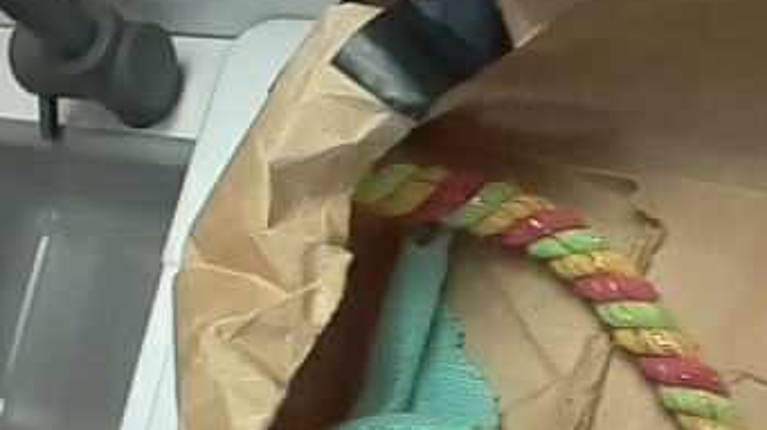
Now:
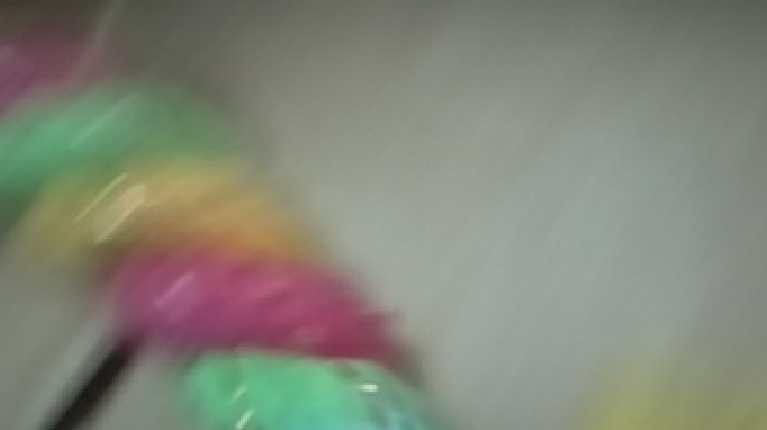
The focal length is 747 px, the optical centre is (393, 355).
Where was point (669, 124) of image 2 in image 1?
[714, 232]
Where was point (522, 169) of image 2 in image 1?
[675, 250]
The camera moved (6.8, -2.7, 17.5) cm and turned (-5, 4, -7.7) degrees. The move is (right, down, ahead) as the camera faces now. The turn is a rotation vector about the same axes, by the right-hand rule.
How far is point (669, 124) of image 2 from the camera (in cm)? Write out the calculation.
In image 1: (714, 232)
Lens distortion: small
Corrected for the turn = (714, 232) rotated by (5, -4, 7.7) degrees = (676, 209)
Parallax in y = 209 - 124 = 85 px
Pixels from centre = 209 - 355 = -146 px
Depth = (focal length · move down - pixels from centre · move ahead) / parallax = (747 · (-2.7) - (-146) · 17.5) / 85 = (-2016.9 - (-2555)) / 85 = 538.1 / 85 = 6.3 cm
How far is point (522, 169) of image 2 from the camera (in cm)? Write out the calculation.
In image 1: (675, 250)
Lens distortion: small
Corrected for the turn = (675, 250) rotated by (5, -4, 7.7) degrees = (636, 221)
Parallax in x = 636 - 522 = 114 px
Pixels from centre = 636 - 393 = 243 px
Depth = (focal length · move right - pixels from centre · move ahead) / parallax = (747 · 6.8 - 243 · 17.5) / 114 = (5079.6 - 4252.5) / 114 = 827.1 / 114 = 7.3 cm
